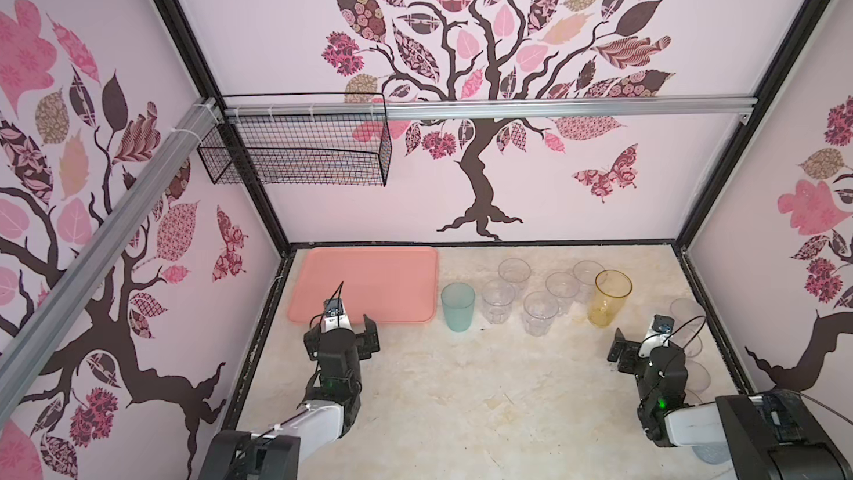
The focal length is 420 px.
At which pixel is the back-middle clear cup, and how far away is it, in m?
(563, 286), 1.083 m
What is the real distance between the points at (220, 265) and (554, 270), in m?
0.84
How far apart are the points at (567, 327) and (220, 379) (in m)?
0.83
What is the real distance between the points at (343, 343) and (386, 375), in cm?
30.6
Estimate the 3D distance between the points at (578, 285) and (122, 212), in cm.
90.7
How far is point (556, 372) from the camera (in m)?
0.98
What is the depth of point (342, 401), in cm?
66.6
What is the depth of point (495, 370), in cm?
98.1
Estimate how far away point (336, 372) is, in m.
0.69
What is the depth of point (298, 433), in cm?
52.0
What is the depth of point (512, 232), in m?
1.24
